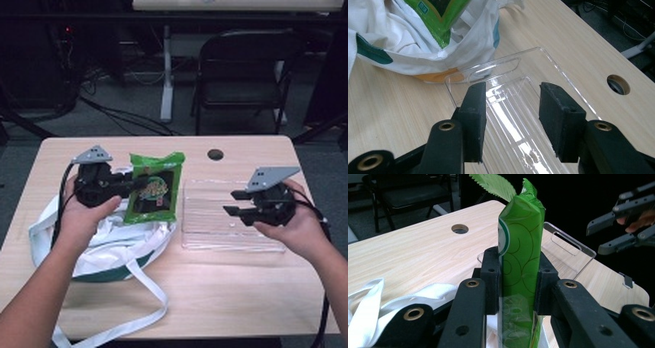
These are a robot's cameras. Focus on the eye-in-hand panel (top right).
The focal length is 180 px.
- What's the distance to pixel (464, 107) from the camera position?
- 7.6 cm
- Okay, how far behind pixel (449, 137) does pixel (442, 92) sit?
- 23.4 cm
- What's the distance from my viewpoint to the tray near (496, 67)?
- 34.0 cm
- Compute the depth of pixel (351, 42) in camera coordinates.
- 22.5 cm
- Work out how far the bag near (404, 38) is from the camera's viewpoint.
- 31.9 cm
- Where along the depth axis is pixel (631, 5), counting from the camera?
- 179.0 cm
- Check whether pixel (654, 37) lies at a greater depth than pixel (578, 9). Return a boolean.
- false
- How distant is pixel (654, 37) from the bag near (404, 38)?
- 164.4 cm
